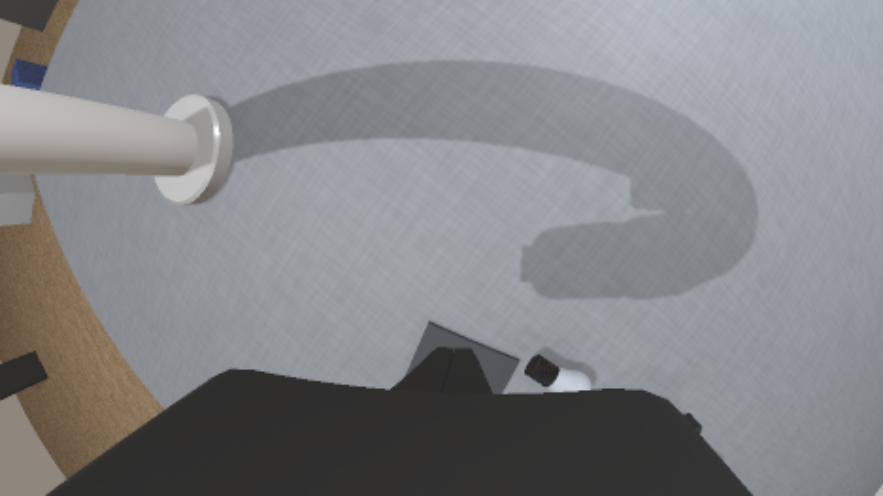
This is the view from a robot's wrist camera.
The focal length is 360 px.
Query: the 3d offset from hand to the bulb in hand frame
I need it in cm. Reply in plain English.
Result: Travel 5.4 cm to the right, 6.4 cm down and 10.6 cm forward.
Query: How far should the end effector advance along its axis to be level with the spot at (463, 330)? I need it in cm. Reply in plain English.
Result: 12.7 cm ahead.
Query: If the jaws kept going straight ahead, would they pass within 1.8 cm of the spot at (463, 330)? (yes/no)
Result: No.
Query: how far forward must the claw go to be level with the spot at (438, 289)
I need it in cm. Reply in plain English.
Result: Something like 12.7 cm.
